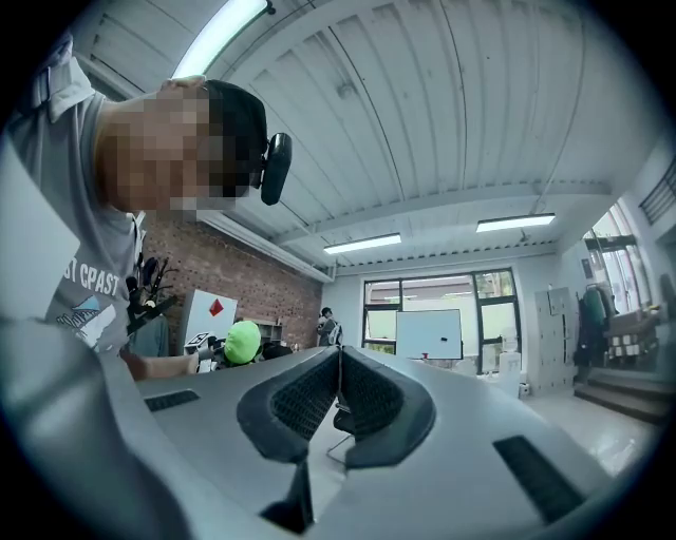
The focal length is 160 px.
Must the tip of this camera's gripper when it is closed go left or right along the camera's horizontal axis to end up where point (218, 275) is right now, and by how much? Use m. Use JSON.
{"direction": "left", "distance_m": 1.758}

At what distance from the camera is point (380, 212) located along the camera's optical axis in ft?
6.221

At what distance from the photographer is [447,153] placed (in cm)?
111.5

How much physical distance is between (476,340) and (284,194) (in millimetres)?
4182

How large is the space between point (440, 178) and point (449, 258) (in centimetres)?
206.6

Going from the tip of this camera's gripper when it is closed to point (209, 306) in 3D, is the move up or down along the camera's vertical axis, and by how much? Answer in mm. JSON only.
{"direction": "down", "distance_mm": 337}

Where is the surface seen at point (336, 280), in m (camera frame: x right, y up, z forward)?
(-0.085, -0.287, 4.216)

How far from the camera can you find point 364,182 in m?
1.619

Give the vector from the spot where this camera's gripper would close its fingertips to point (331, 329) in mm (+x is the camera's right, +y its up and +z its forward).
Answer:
(-157, -1118, 2863)

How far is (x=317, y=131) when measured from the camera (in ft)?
3.631

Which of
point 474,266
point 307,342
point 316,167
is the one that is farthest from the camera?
point 307,342

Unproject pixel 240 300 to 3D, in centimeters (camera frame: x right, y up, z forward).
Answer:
(-157.4, -49.0, 226.7)

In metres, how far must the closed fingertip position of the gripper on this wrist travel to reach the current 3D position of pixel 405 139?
1.642

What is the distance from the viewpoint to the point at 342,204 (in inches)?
77.59

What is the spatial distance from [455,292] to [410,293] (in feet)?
3.293

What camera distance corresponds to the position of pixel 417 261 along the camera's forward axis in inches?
127.32

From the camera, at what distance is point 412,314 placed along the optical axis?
8.907 feet

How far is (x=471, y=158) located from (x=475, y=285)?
106.75 inches

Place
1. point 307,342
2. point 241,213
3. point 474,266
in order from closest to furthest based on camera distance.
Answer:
point 241,213 → point 474,266 → point 307,342

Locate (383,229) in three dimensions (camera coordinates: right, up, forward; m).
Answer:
(0.694, 0.626, 2.406)

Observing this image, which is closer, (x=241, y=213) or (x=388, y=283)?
(x=241, y=213)

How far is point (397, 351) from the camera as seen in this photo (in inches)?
102.87

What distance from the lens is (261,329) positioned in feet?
8.016

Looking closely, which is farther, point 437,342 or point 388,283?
point 388,283

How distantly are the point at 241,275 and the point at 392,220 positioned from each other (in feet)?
8.151

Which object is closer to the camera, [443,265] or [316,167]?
[316,167]

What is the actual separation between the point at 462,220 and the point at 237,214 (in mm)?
3451
